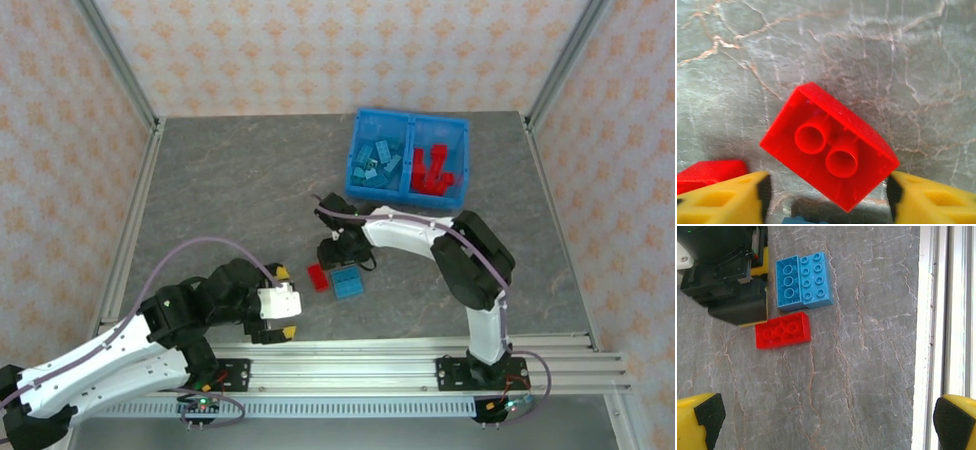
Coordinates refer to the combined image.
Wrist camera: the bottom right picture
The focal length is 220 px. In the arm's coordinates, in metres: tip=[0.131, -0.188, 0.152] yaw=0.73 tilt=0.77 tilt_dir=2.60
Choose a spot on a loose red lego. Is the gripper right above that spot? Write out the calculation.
Loose red lego: at (783, 330)
Spot straight below the gripper: (870, 392)
Offset right in the image ~ -0.092 m
Offset up in the image ~ 0.069 m
Image right, in the arm's axes = (cos(yaw), sin(yaw)) = (cos(0.73), sin(0.73)) = (0.745, 0.667)
Image up, in the arm's axes = (-sin(yaw), cos(yaw)) = (-0.667, 0.745)
Move = offset right * image right + offset up * image up = -0.092 * (0.745, 0.667) + 0.069 * (-0.667, 0.745) = (-0.115, -0.010) m
New position = tip + move = (0.131, -0.188) + (-0.115, -0.010) = (0.016, -0.198) m
Distance to move = sqrt((-0.115)**2 + (-0.010)**2) = 0.115 m
Lined up (within 0.02 m)? 0.115 >= 0.02, so no
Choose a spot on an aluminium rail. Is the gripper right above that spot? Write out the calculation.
Aluminium rail: at (962, 300)
Spot straight below the gripper: (870, 392)
Offset right in the image ~ 0.101 m
Offset up in the image ~ 0.090 m
Image right, in the arm's axes = (cos(yaw), sin(yaw)) = (cos(0.73), sin(0.73)) = (0.745, 0.667)
Image up, in the arm's axes = (-sin(yaw), cos(yaw)) = (-0.667, 0.745)
Move = offset right * image right + offset up * image up = 0.101 * (0.745, 0.667) + 0.090 * (-0.667, 0.745) = (0.015, 0.134) m
New position = tip + move = (0.131, -0.188) + (0.015, 0.134) = (0.146, -0.054) m
Distance to move = sqrt(0.015**2 + 0.134**2) = 0.135 m
Lined up (within 0.02 m)? 0.135 >= 0.02, so no
